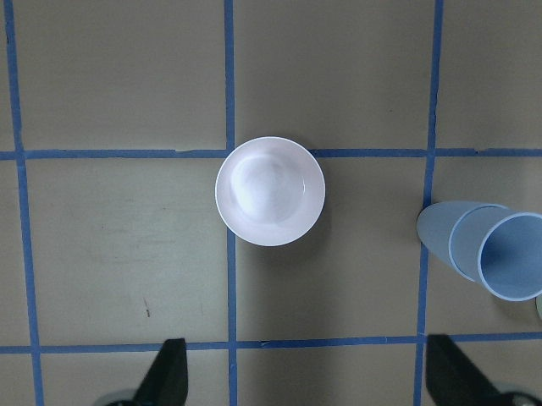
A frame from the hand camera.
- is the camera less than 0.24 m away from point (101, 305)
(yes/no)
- No.
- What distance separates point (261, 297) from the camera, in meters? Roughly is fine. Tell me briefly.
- Point (261, 297) appears at a camera distance of 0.49 m.
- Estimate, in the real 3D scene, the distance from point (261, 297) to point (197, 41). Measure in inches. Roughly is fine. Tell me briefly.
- Going straight from point (261, 297) to point (197, 41) covers 12 in.
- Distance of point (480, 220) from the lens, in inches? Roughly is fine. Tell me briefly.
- The camera sees point (480, 220) at a depth of 14 in.
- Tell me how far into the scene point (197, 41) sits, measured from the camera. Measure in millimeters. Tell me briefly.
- The depth of point (197, 41) is 436 mm.
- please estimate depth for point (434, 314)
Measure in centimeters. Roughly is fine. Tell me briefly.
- Point (434, 314) appears at a camera distance of 51 cm.
